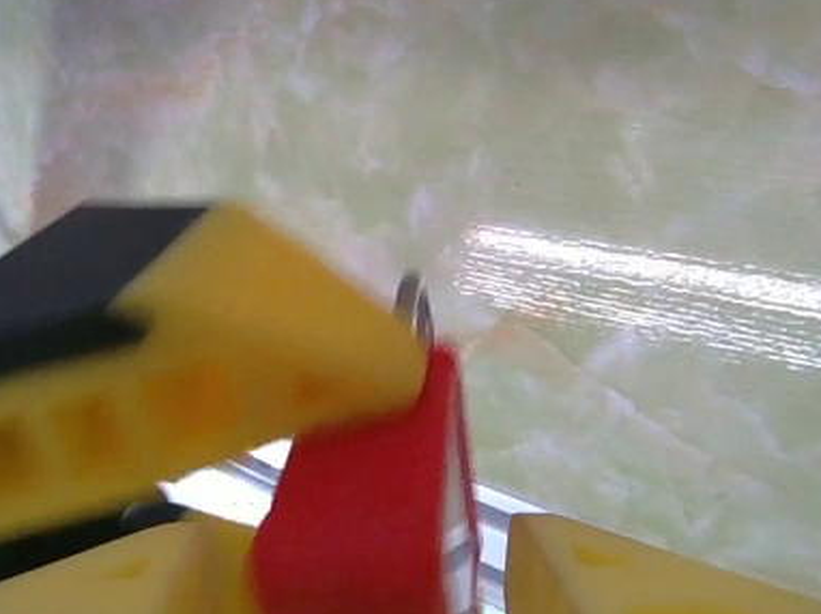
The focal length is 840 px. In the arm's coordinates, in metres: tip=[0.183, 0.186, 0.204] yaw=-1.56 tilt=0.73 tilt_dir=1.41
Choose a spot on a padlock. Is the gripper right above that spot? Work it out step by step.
Padlock: pixel (372, 529)
Where the gripper would land: (361, 556)
Error right in the image ≈ 0.005 m
Error up in the image ≈ 0.008 m
Image right, in the arm's axes = (cos(yaw), sin(yaw)) = (cos(-1.56), sin(-1.56)) = (0.011, -1.000)
Image up, in the arm's axes = (-sin(yaw), cos(yaw)) = (1.000, 0.011)
Move = error right · image right + error up · image up = 0.005 · (0.011, -1.000) + 0.008 · (1.000, 0.011) = (0.008, -0.005) m
Goal = tip + move = (0.183, 0.186) + (0.008, -0.005) = (0.191, 0.181) m
Distance to move = √(0.008² + (-0.005)²) = 0.009 m
Lined up (within 0.02 m)? 0.009 < 0.02, so yes
